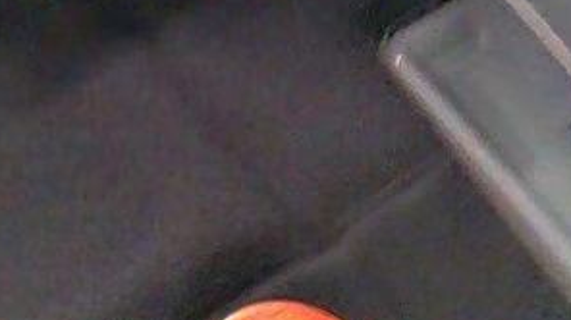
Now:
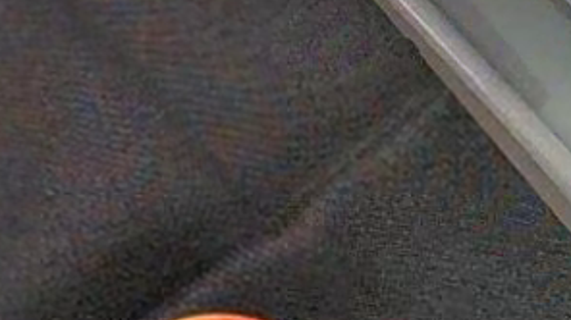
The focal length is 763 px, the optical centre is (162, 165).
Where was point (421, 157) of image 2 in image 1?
[431, 201]
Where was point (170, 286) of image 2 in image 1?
[247, 281]
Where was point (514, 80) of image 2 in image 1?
[502, 147]
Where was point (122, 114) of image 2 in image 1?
[213, 159]
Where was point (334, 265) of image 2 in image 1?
[363, 275]
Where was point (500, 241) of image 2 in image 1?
[487, 265]
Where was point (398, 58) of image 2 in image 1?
[416, 128]
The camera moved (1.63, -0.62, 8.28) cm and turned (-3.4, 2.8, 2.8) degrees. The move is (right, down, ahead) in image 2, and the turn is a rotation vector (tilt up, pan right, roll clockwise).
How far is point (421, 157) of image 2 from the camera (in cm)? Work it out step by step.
In image 1: (431, 201)
Lens distortion: small
Without the rotation = (431, 201) rotated by (3.4, -2.8, -2.8) degrees = (390, 143)
Disparity in x = 390 − 421 = -31 px
Pixels from centre = 390 − 162 = 228 px
Depth = (focal length × move right − pixels from centre × move ahead) ÷ disparity = (763 × 1.63 − 228 × 8.28) ÷ (-31) = (1243.69 − 1887.84) ÷ (-31) = -644.15 ÷ (-31) = 20.8 cm
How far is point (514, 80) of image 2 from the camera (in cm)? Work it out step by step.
In image 1: (502, 147)
Lens distortion: small
Without the rotation = (502, 147) rotated by (3.4, -2.8, -2.8) degrees = (457, 87)
Disparity in x = 457 − 514 = -57 px
Pixels from centre = 457 − 162 = 295 px
Depth = (focal length × move right − pixels from centre × move ahead) ÷ disparity = (763 × 1.63 − 295 × 8.28) ÷ (-57) = (1243.69 − 2442.6) ÷ (-57) = -1198.91 ÷ (-57) = 21.0 cm
